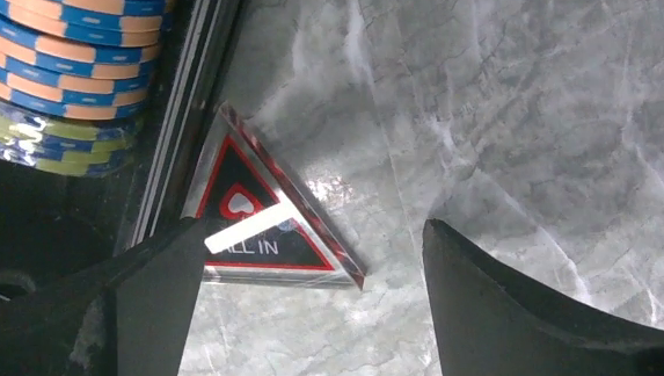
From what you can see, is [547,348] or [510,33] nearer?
[547,348]

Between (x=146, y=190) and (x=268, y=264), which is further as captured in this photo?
(x=268, y=264)

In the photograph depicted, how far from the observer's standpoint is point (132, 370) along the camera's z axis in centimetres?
9.9

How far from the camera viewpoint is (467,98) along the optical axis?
0.433 ft

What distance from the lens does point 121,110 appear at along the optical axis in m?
0.111

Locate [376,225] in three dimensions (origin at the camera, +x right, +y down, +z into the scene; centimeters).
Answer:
(1.4, 1.1, 15.7)

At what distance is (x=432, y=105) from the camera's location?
135mm

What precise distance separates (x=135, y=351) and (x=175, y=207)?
0.052 m

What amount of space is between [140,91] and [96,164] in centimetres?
2.0

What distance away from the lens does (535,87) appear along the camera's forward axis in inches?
5.01

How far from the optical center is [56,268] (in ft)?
0.493

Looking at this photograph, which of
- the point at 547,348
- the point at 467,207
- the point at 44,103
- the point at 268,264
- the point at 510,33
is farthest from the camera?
the point at 268,264

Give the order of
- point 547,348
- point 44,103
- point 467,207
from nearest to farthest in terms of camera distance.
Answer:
point 547,348, point 44,103, point 467,207

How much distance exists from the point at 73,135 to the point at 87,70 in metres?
0.016

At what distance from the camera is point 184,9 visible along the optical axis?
0.351 ft

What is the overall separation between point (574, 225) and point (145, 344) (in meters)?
0.117

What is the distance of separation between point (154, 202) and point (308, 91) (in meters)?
0.050

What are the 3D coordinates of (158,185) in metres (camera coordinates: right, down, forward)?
(-0.041, -0.001, 0.119)

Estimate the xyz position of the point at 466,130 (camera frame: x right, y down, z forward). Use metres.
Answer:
(0.036, -0.016, 0.136)

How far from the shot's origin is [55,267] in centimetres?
15.0

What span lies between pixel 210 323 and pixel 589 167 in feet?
0.459

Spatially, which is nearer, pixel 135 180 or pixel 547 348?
pixel 547 348

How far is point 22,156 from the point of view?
107 mm
